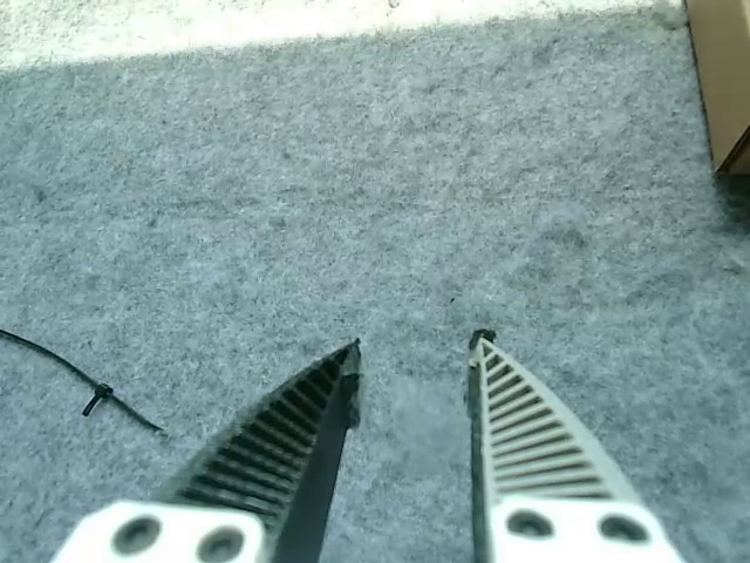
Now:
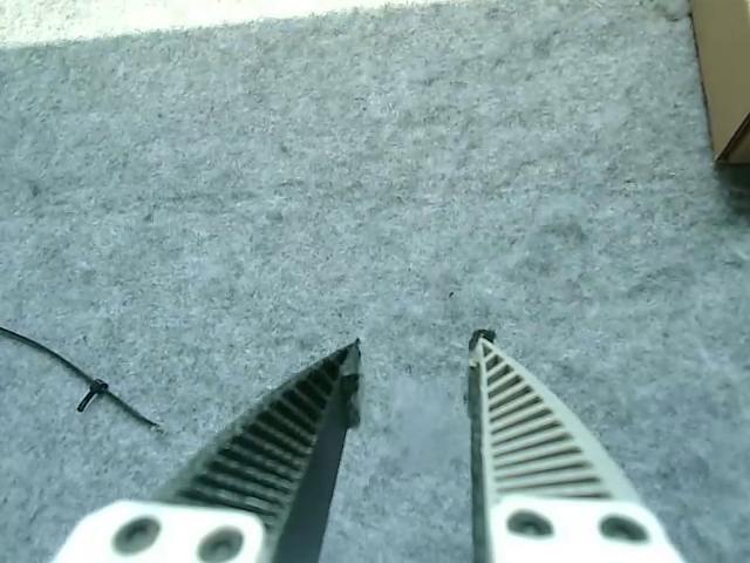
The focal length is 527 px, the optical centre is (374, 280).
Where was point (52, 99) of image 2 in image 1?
[56, 105]
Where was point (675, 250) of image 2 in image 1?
[673, 257]
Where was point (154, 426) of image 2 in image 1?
[158, 430]
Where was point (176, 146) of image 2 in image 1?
[179, 152]
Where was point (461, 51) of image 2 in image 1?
[461, 59]
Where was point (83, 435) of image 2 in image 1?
[88, 439]
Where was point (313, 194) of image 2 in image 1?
[315, 200]
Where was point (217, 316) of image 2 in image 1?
[221, 321]
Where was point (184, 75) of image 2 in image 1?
[188, 82]
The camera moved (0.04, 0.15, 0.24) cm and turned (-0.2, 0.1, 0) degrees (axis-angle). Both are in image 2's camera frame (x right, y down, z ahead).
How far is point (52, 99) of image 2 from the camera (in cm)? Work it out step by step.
Match in image 1: (56, 105)
Lens distortion: small
With the camera's turn undone = (56, 105) rotated by (0.2, -0.1, 0) degrees = (54, 103)
Shift in y = 103 - 99 = 4 px, too small to triangulate
Depth by eye: about 27.7 cm
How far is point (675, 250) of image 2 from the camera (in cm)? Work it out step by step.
Match in image 1: (673, 257)
Lens distortion: small
With the camera's turn undone = (673, 257) rotated by (0.2, -0.1, 0) degrees = (672, 255)
Shift in y = 255 - 250 = 5 px, too small to triangulate
Depth by eye: about 18.5 cm
